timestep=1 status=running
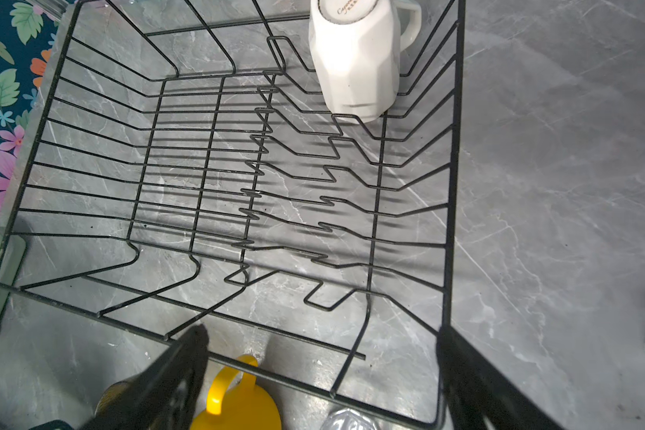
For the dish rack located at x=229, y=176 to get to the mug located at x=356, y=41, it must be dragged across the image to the right.
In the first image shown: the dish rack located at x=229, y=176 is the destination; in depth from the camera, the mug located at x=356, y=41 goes farther
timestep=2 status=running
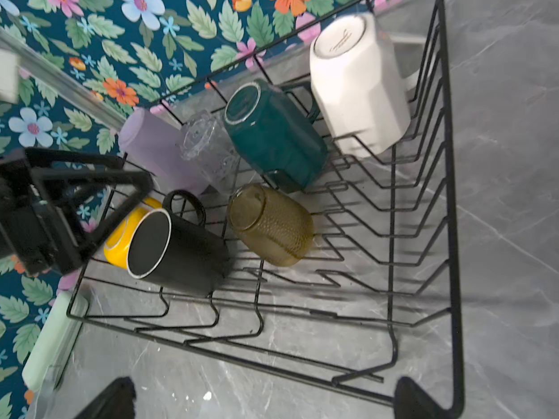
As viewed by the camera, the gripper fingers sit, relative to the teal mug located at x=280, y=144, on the left.
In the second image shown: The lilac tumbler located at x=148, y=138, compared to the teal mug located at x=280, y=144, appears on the left side in the image.
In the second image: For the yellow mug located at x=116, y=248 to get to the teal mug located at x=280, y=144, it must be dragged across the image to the right.
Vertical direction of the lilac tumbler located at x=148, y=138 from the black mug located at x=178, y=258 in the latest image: up
